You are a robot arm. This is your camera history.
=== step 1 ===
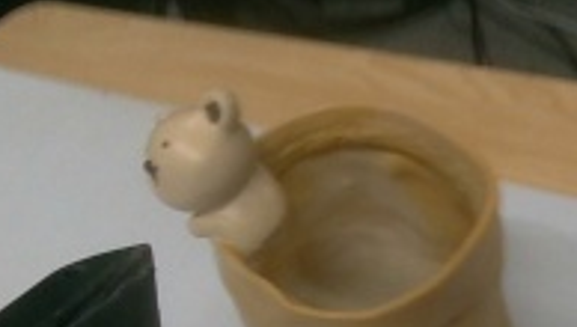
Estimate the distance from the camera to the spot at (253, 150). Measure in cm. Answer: The spot at (253, 150) sits about 16 centimeters away.
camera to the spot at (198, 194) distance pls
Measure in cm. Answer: Maybe 15 centimeters.
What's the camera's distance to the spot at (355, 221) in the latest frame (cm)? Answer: It's about 20 centimeters away.
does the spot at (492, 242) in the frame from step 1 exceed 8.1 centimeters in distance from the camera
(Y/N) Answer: Y
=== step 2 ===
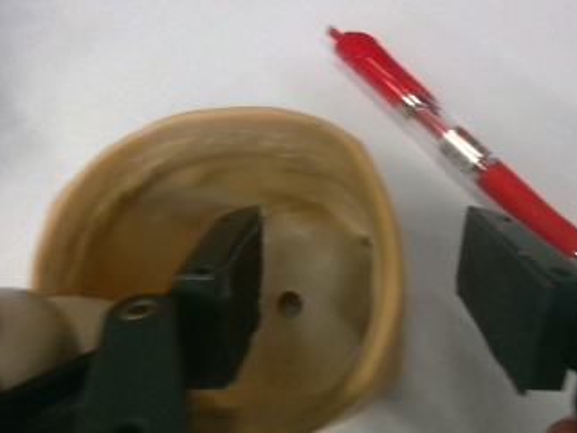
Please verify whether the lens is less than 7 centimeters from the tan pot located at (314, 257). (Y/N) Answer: N
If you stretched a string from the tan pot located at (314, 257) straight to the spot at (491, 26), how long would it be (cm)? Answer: It's about 13 centimeters.
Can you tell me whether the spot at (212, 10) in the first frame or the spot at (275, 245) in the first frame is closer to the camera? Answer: The spot at (275, 245) in the first frame is closer.
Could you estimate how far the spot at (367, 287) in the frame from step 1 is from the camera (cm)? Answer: 19 centimeters or so.
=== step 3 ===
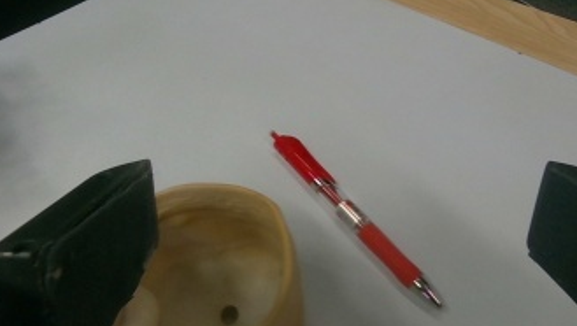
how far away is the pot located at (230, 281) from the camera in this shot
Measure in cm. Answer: Roughly 20 centimeters from the viewpoint.
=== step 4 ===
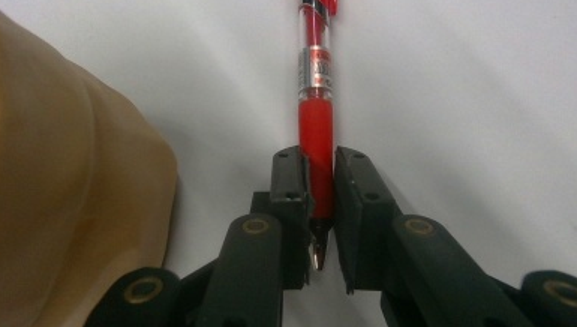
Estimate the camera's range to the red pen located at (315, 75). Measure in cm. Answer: Its depth is about 9 centimeters.
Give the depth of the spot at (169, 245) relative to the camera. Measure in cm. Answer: Maybe 11 centimeters.
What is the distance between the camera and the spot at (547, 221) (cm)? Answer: Roughly 11 centimeters.
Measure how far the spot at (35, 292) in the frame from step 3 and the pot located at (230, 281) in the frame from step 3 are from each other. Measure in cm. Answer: Best guess: 15 centimeters.
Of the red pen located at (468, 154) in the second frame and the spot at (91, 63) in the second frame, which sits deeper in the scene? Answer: I think the spot at (91, 63) in the second frame.
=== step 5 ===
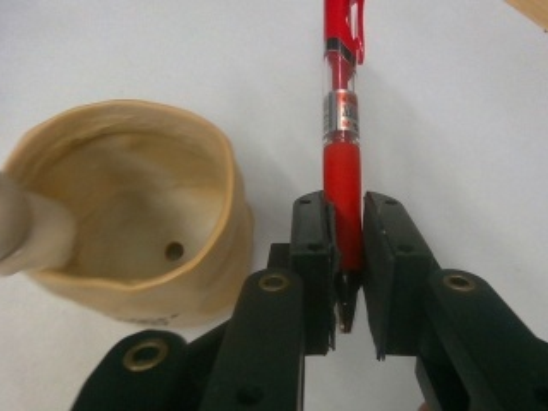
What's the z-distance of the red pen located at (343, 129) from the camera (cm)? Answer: The camera is 9 centimeters from the red pen located at (343, 129).
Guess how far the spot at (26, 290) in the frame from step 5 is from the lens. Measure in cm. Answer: Roughly 19 centimeters from the viewpoint.
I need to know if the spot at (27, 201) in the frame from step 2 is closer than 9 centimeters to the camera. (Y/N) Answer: N
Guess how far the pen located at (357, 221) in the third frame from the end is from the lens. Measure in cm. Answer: The pen located at (357, 221) in the third frame from the end sits about 22 centimeters away.
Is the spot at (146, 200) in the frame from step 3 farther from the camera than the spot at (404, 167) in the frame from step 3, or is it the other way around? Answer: The more distant is the spot at (404, 167) in the frame from step 3.
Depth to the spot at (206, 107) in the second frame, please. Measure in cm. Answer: I'd estimate 19 centimeters.
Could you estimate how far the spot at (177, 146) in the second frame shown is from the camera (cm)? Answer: Around 9 centimeters.
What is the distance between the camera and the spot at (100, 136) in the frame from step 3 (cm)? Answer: The spot at (100, 136) in the frame from step 3 sits about 30 centimeters away.
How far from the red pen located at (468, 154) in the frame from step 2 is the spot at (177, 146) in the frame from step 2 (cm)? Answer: Looks like 10 centimeters.
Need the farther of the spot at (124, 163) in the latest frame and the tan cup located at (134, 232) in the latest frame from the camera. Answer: the tan cup located at (134, 232) in the latest frame
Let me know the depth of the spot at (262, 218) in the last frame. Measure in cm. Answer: It's about 20 centimeters away.
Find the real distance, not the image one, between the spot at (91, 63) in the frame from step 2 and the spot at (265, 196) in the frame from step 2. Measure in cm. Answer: About 17 centimeters.
